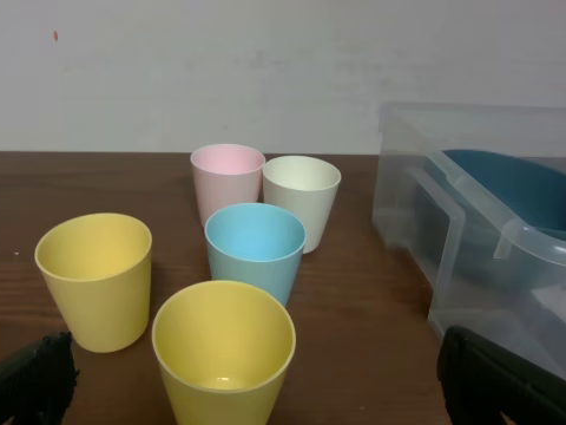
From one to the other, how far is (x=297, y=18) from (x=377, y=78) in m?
0.146

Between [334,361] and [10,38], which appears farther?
[10,38]

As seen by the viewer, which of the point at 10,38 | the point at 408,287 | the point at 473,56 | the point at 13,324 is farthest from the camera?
the point at 473,56

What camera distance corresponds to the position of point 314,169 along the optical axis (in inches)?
15.73

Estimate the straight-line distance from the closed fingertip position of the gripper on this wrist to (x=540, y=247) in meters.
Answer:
0.203

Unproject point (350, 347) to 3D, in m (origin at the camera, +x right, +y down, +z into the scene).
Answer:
(0.053, 0.107, 0.309)

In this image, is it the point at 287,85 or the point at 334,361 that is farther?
the point at 287,85

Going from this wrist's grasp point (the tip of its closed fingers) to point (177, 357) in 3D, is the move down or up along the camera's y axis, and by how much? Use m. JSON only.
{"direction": "down", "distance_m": 0.054}

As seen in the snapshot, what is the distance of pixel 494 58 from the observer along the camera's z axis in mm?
576

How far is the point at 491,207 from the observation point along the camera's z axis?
0.261 m

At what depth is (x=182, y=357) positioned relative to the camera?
23.6 cm

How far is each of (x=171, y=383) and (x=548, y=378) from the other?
165mm

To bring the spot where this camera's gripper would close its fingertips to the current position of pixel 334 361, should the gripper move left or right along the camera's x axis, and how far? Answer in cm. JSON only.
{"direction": "right", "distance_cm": 4.8}

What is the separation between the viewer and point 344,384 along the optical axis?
0.280m

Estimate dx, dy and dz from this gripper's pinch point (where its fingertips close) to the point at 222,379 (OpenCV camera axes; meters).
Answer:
(-0.033, 0.082, 0.168)

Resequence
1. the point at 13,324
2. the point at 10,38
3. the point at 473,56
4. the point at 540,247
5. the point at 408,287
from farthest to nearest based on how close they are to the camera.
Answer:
the point at 473,56
the point at 10,38
the point at 408,287
the point at 13,324
the point at 540,247

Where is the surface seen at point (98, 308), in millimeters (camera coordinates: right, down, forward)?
(-121, 63, 239)

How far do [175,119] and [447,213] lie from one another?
405mm

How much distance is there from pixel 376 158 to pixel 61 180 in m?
0.472

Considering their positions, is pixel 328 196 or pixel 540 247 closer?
pixel 540 247

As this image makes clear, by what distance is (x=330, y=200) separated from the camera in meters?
0.371

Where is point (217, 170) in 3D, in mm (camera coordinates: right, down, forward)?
(-71, -45, 407)

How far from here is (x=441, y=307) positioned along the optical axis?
334mm

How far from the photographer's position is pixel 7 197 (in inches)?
17.33

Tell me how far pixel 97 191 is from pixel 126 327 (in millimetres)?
262

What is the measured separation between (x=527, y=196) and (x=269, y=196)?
278 millimetres

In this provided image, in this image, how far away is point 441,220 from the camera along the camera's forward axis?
341 mm
